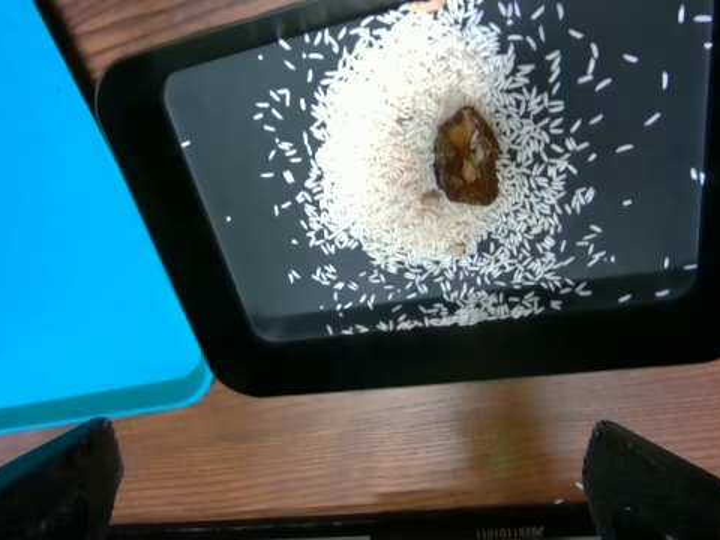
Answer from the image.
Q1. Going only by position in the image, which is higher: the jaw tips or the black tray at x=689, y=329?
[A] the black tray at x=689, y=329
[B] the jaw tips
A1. A

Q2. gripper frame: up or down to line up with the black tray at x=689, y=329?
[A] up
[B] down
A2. B

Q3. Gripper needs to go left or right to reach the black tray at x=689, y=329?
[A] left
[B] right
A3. B

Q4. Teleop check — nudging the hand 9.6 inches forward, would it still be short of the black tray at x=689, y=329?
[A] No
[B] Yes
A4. A

